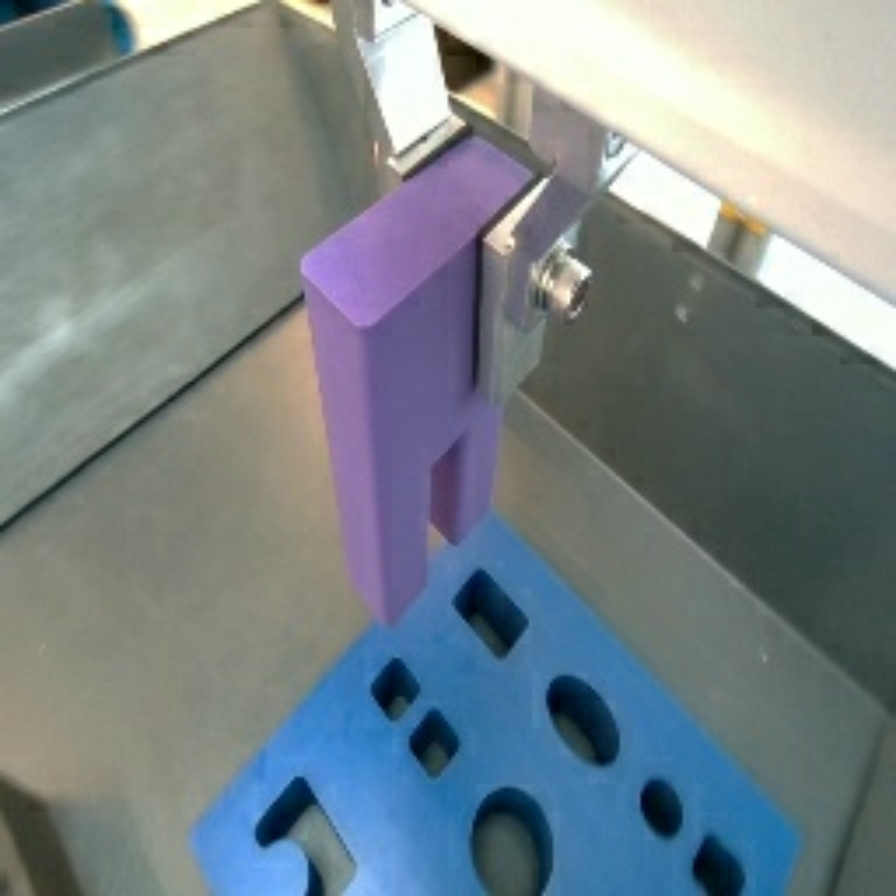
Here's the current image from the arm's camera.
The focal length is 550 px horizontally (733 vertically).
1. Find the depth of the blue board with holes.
12.6 inches or so.
